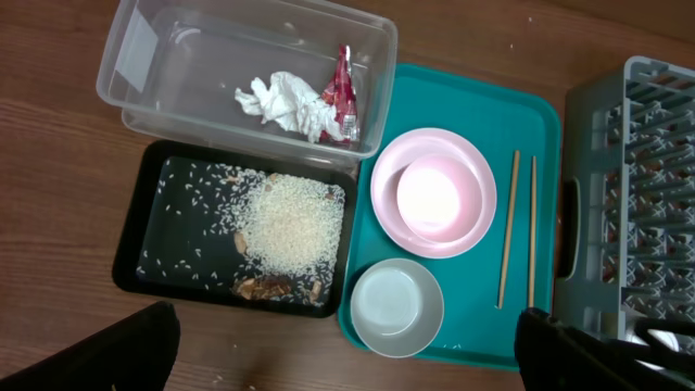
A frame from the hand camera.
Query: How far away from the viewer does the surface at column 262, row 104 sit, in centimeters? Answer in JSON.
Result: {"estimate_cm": 47.3}
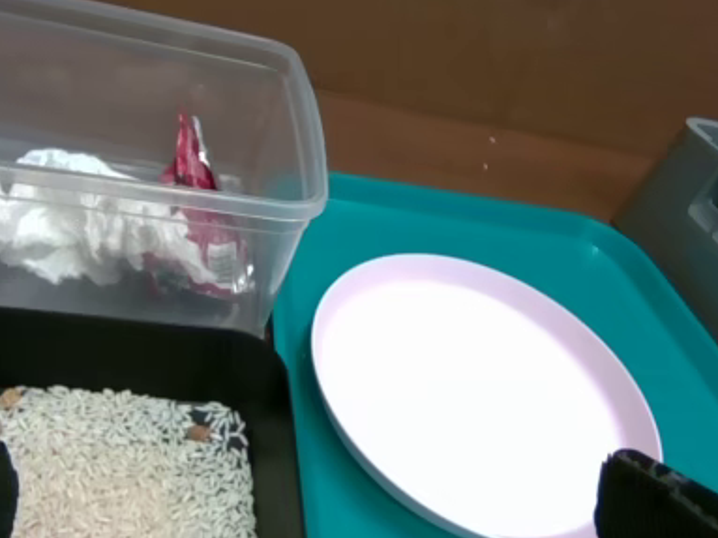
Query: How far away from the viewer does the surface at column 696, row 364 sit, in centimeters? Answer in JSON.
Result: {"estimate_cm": 42.2}
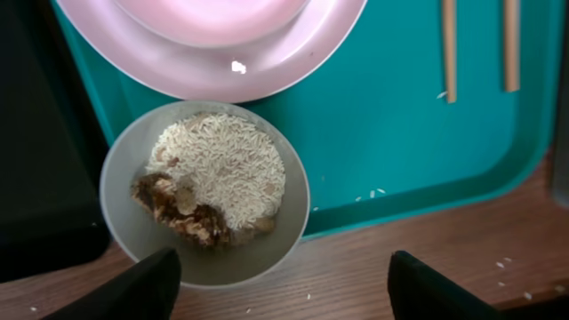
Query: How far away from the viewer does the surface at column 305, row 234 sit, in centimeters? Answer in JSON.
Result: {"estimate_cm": 21.8}
